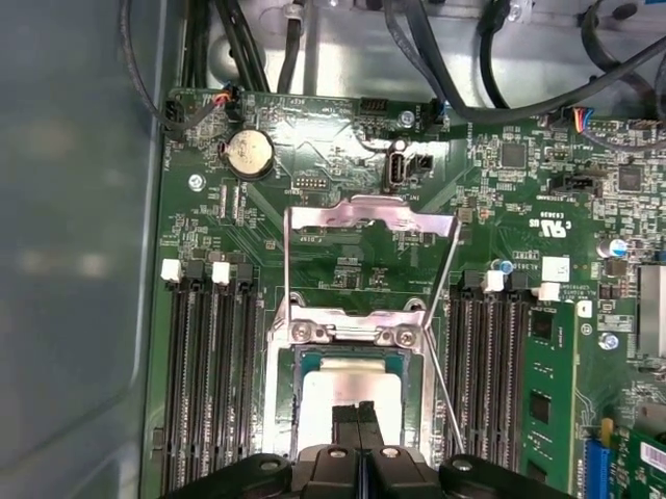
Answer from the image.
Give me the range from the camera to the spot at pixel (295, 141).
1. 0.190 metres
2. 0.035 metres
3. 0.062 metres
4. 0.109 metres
1. 0.190 metres
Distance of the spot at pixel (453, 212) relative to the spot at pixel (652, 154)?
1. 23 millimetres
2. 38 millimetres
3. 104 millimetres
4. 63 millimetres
3. 104 millimetres
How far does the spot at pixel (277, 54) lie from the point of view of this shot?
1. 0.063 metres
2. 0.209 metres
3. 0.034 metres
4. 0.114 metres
2. 0.209 metres
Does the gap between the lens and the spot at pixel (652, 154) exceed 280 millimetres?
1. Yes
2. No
2. No
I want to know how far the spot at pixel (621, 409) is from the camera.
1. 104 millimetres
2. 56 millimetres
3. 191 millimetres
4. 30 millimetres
3. 191 millimetres
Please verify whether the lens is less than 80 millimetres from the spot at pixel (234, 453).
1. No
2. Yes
1. No
